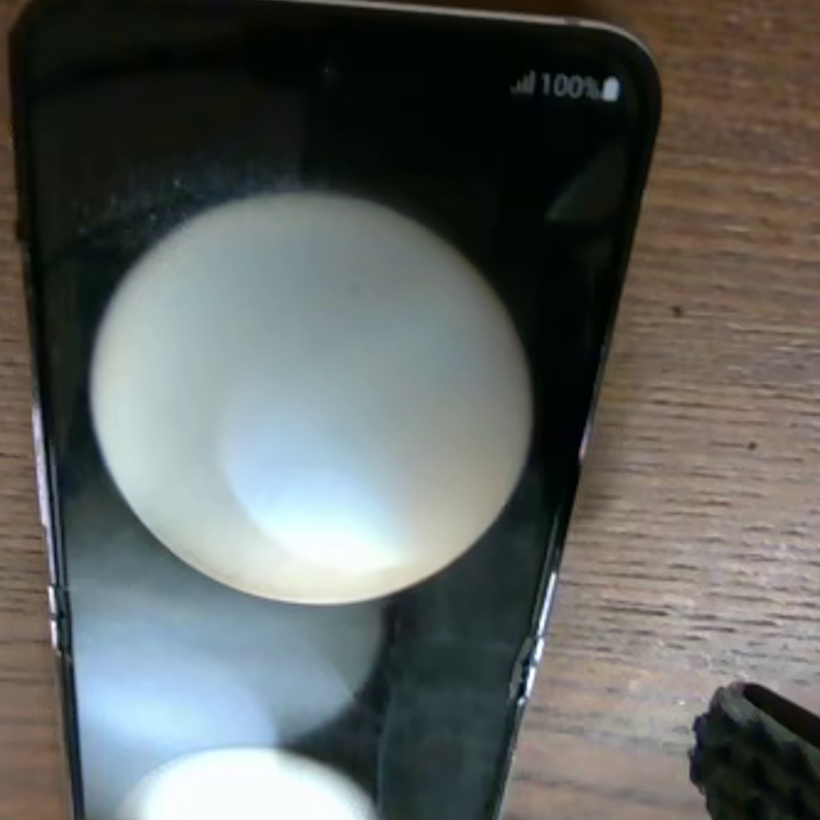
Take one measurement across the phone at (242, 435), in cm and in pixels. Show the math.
True size ≈ 7.3 cm
Edges: (35, 435), (584, 435)
Size in pixels = 584 - 35 = 549 px
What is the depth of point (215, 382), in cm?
9.9
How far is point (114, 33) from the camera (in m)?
0.09
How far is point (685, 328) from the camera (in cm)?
10.4
